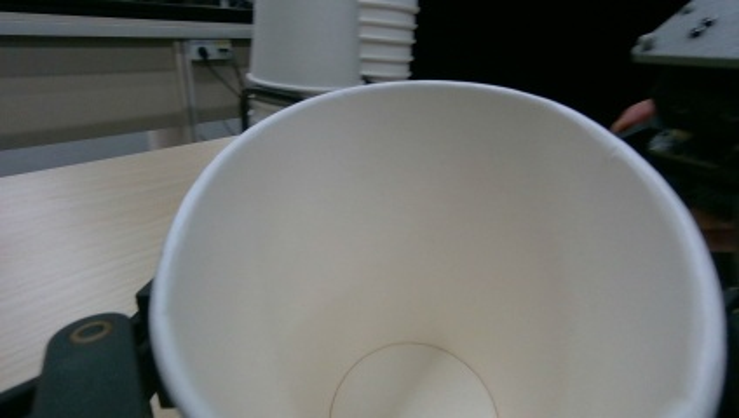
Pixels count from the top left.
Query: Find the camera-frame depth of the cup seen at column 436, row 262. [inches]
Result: Depth: 5.5 inches.
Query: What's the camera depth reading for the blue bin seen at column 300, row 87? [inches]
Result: I'd need a view that shows the blue bin, and this one doesn't.
